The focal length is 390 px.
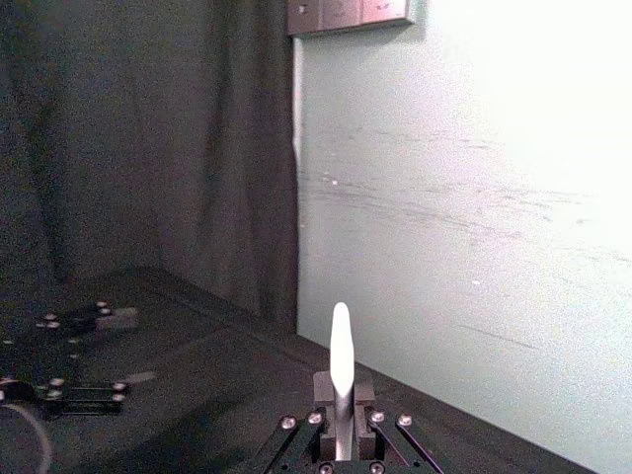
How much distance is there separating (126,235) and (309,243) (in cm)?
39.7

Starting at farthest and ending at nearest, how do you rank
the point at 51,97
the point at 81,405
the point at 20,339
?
the point at 51,97 → the point at 20,339 → the point at 81,405

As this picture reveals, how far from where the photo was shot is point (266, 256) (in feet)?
3.01

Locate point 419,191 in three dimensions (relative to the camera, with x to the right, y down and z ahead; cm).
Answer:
(19.6, -8.8, 73.3)

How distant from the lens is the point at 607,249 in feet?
1.87

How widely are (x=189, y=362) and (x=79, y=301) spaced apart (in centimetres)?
30.0

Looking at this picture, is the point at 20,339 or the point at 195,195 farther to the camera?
the point at 195,195

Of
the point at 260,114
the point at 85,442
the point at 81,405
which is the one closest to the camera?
the point at 81,405

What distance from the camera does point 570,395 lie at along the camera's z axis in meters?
0.64

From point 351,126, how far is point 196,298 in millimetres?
452

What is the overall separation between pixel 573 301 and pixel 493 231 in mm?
162

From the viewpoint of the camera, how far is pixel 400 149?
2.422 ft

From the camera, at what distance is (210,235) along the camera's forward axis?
0.87 meters

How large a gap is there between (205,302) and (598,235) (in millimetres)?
634

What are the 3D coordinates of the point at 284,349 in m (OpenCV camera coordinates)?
(-0.042, 0.155, 0.540)

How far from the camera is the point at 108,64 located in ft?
2.22

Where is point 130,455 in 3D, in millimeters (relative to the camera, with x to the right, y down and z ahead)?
(-175, 207, 366)

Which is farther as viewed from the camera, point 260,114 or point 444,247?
point 260,114

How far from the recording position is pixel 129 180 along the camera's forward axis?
0.76 metres

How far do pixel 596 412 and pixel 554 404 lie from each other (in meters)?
0.06

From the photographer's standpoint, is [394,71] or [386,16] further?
[394,71]

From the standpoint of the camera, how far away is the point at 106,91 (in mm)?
686

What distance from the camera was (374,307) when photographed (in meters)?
0.85
